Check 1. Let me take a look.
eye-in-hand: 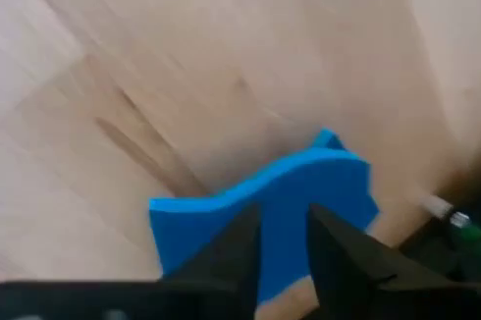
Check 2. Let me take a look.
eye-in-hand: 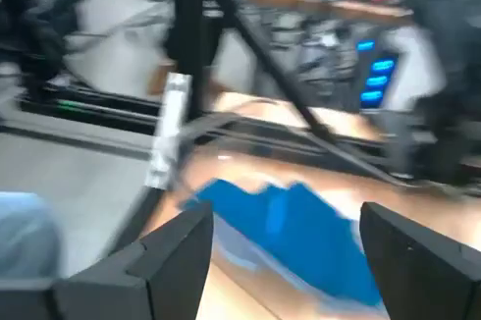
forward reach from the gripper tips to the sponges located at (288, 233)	20.0 cm
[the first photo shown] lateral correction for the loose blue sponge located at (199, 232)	left
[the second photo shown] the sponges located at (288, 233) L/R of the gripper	right
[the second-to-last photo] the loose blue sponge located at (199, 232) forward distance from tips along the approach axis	2.9 cm
